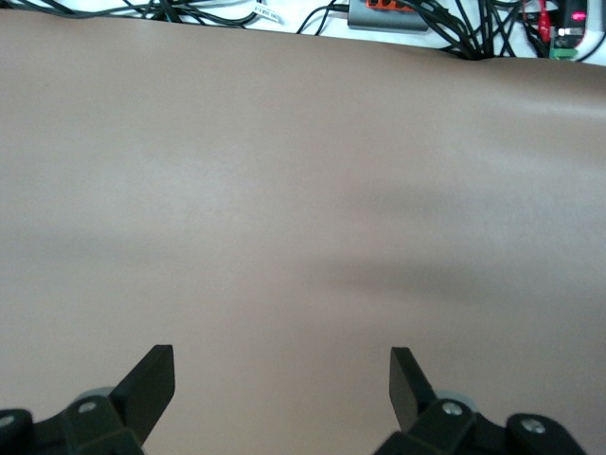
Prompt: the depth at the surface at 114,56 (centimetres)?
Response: Approximately 44.4 cm.

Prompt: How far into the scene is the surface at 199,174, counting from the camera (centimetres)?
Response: Roughly 44.6 cm from the viewpoint.

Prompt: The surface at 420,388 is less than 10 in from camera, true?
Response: yes

